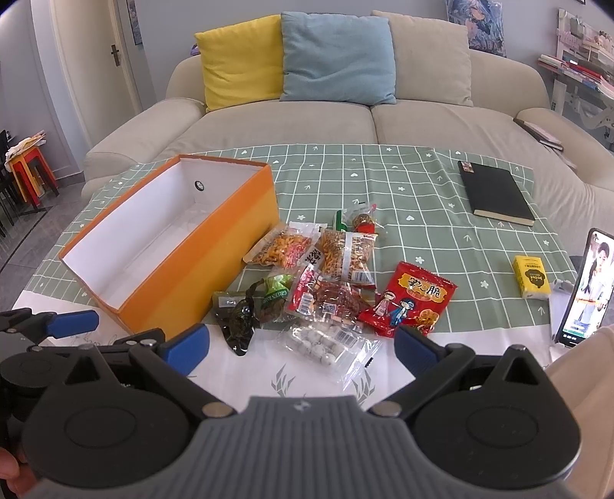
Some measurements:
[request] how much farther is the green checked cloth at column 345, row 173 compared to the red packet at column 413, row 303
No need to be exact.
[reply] The green checked cloth at column 345, row 173 is farther by 28 centimetres.
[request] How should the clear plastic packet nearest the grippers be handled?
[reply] Grip it gently, without crushing it.
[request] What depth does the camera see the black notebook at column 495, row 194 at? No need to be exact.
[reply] Somewhere near 50 centimetres.
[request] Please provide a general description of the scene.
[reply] A living room is shown, with a beige sofa holding three cushions behind a table draped with a checked cloth. On the table are an open box, a group of packaged items and a dark notebook. Dark robotic grippers with blue tips occupy the foreground.
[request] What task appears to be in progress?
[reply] The robot appears to be about to pack the packaged items into the open box.
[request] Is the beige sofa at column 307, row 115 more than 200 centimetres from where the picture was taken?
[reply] No
